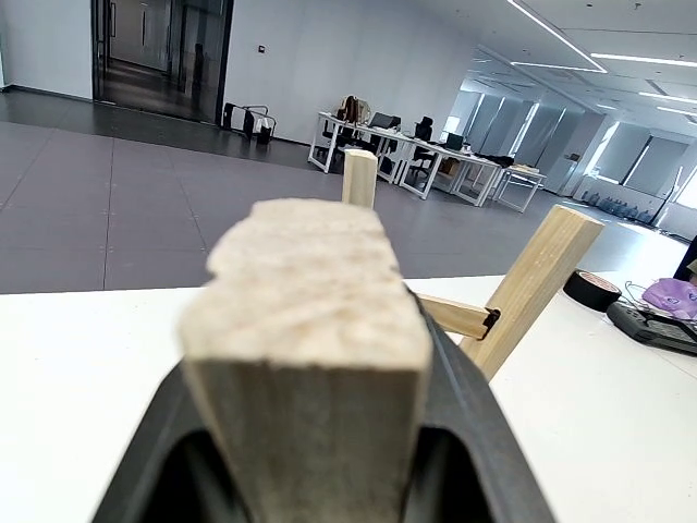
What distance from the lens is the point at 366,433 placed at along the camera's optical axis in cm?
5.2

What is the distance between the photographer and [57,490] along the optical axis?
206 mm

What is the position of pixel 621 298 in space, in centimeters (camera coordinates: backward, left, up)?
(-84.6, -70.7, -6.0)

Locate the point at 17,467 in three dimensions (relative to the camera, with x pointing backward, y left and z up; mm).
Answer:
(-209, 214, -127)

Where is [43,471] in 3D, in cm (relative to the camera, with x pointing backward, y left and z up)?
(-21.3, 19.9, -13.0)

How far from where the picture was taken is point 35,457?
0.716 feet

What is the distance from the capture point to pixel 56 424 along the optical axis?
0.240 m

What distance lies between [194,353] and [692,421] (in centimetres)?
68.6

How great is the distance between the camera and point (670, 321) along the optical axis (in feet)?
2.294

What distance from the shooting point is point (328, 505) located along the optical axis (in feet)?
0.198

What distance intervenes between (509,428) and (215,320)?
53 mm

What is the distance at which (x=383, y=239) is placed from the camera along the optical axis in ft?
0.262

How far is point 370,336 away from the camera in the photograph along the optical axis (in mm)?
52

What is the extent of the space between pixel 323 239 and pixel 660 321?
915 millimetres

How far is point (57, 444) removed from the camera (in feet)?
0.753

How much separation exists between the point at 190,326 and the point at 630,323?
87.6 cm

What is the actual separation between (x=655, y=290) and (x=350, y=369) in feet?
3.384
